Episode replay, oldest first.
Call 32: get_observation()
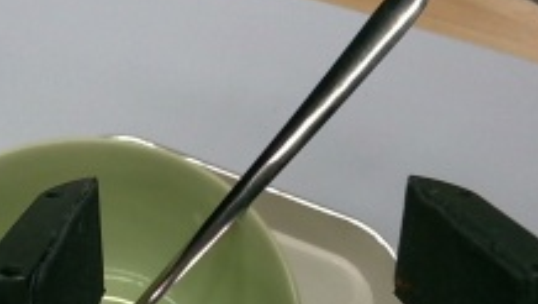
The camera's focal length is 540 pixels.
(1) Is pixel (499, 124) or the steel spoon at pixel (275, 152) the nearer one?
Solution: The steel spoon at pixel (275, 152) is in front.
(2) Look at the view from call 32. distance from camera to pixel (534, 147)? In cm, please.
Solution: Maybe 28cm.
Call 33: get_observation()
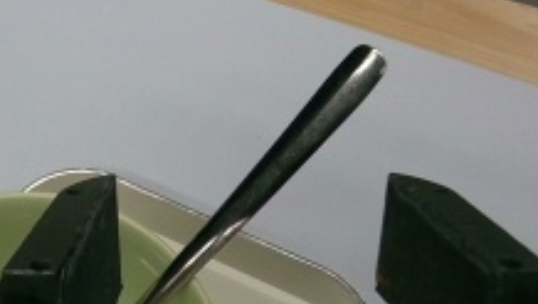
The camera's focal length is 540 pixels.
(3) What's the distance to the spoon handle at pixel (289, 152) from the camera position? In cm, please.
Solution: 12cm, roughly.
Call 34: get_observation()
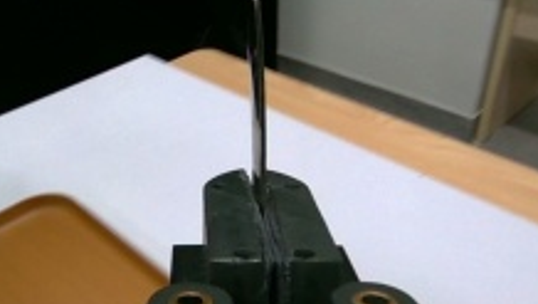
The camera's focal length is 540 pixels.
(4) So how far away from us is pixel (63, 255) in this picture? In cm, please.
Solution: It's about 39cm away.
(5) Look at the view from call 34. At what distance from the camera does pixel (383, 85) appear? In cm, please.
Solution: It's roughly 174cm from the lens.
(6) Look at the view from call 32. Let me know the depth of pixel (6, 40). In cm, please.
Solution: Pixel (6, 40) sits about 28cm away.
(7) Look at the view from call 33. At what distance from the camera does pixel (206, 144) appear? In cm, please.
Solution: 25cm, roughly.
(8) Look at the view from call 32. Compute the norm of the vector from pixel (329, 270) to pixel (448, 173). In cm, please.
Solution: Roughly 8cm.
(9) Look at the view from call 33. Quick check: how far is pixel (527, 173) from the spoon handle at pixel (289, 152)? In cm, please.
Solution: About 18cm.
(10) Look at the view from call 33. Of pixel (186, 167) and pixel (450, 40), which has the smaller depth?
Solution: The nearer one is pixel (186, 167).
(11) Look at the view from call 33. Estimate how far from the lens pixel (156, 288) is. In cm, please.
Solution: About 14cm from the camera.
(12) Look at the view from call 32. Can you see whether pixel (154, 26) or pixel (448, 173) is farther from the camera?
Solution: Pixel (154, 26), it's more distant.
